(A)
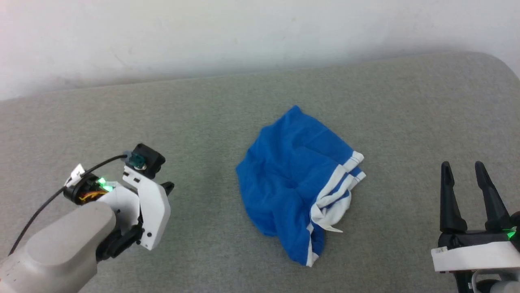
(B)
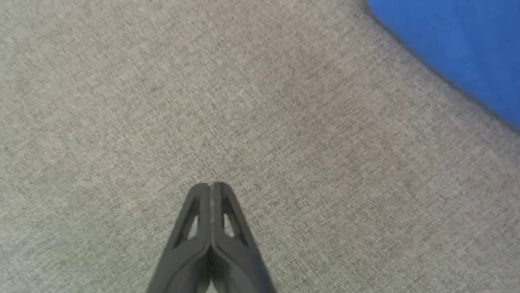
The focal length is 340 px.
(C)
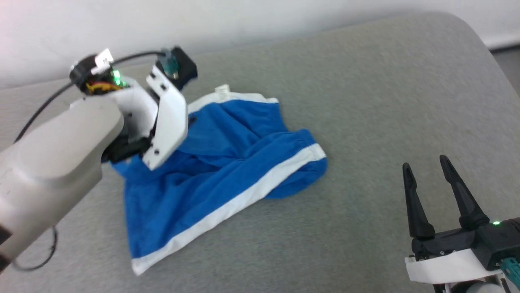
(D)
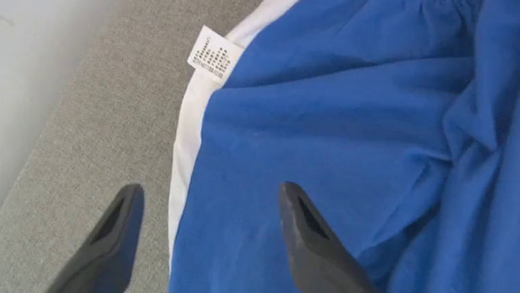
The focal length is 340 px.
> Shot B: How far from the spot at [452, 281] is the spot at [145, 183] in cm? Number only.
13.2
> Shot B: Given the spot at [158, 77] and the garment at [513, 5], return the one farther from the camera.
spot at [158, 77]
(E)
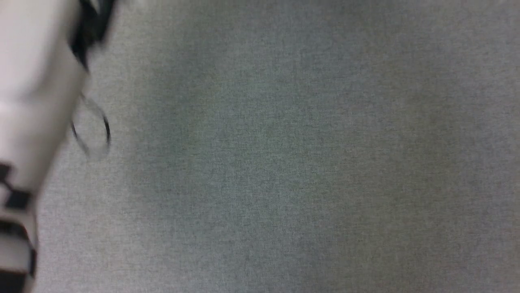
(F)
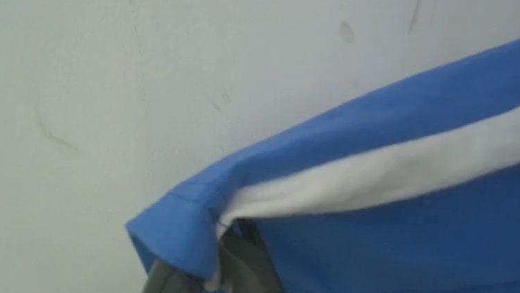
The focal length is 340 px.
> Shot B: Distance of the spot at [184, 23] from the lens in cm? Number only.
16.4
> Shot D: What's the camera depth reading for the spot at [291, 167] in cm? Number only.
18.6
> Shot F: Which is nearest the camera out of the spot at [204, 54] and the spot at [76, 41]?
spot at [76, 41]
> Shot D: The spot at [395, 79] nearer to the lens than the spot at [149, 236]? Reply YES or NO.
YES
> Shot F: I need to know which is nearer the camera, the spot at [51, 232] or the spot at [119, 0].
spot at [119, 0]
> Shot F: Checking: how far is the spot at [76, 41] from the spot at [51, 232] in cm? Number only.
11.5
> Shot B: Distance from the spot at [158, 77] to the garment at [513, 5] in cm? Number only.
14.5
